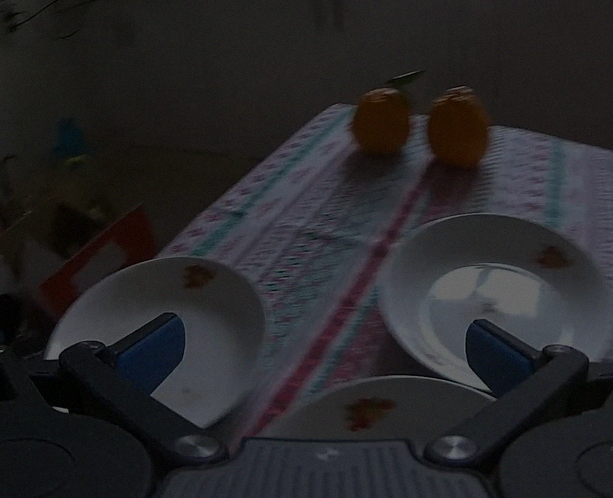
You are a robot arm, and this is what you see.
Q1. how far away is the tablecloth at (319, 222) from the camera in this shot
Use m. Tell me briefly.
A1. Estimated at 0.438 m.

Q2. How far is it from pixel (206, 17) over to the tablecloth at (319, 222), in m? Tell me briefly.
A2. That's roughly 1.109 m.

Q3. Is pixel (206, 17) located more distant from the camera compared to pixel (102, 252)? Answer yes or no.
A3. Yes

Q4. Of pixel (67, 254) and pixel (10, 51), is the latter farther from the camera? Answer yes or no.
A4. Yes

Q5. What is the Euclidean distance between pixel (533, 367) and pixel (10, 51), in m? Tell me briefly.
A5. Looks like 1.881 m.

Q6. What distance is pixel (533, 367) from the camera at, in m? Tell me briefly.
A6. Looks like 0.090 m.

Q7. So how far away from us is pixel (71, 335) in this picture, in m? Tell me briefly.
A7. Around 0.320 m.

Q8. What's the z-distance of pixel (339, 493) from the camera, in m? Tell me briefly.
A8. 0.050 m or so.

